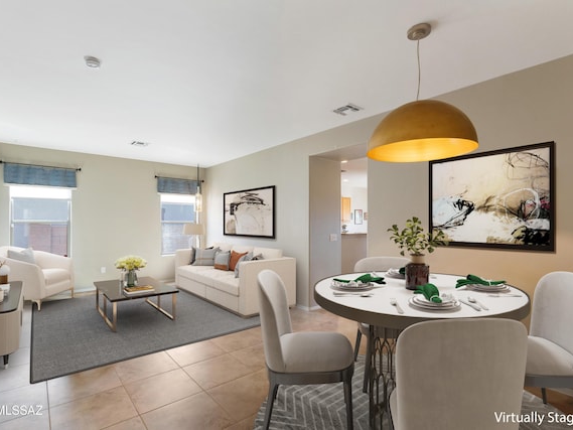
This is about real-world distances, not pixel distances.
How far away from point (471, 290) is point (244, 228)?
4302 millimetres

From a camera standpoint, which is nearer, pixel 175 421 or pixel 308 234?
pixel 175 421

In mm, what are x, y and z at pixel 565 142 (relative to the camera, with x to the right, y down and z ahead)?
(2101, -548, 2437)

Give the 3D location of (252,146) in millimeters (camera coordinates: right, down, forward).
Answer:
(-569, -1127, 5144)

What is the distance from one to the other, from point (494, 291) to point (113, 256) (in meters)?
5.98

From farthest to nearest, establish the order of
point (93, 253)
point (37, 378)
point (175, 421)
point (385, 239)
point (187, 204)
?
point (187, 204) → point (93, 253) → point (385, 239) → point (37, 378) → point (175, 421)

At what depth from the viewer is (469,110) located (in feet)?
9.66

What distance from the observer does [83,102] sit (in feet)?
10.5

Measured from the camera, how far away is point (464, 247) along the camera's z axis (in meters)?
2.98

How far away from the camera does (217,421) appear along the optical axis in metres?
1.99

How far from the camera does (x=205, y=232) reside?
23.0 feet

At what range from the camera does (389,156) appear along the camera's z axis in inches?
86.7

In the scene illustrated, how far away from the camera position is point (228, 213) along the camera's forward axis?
6216 millimetres

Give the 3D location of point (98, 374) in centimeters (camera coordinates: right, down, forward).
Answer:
(-157, 132, 256)

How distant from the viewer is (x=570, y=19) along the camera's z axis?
2.00 m

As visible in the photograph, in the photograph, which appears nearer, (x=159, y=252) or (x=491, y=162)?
(x=491, y=162)

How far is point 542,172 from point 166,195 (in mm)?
6107

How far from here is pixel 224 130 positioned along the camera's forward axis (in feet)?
13.9

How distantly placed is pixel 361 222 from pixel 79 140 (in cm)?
781

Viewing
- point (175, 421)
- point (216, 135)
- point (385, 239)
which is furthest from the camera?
point (216, 135)

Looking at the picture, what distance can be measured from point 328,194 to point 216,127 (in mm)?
1903

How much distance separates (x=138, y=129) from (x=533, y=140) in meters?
4.32

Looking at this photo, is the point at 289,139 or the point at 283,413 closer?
the point at 283,413
